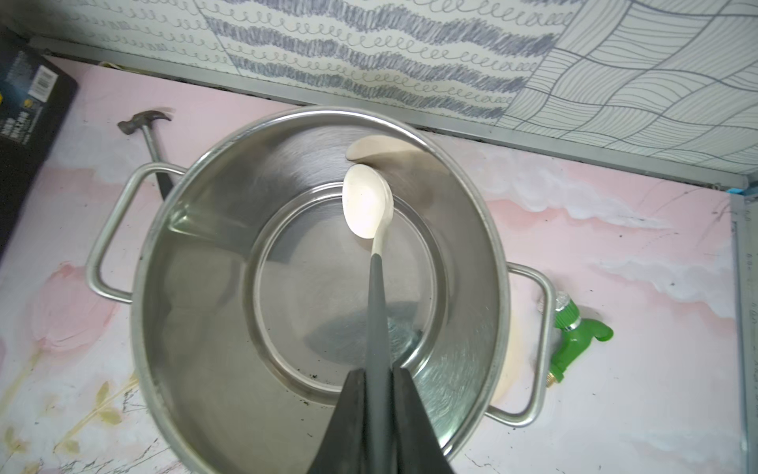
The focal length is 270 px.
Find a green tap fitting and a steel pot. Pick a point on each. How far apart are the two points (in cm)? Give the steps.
Green tap fitting: at (580, 330), depth ≈ 32.0 cm
Steel pot: at (251, 287), depth ≈ 34.3 cm
Offset across the image ≈ 41.1 cm
Depth offset = 34.3 - 32.0 = 2.3 cm
Total distance = sqrt(offset across the image^2 + depth offset^2) = sqrt(41.1^2 + 2.3^2) = 41.2 cm
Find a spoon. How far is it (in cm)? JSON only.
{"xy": [367, 194], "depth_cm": 29.5}
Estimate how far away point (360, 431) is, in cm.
6.8
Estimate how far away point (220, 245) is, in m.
0.265
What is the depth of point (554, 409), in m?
0.326
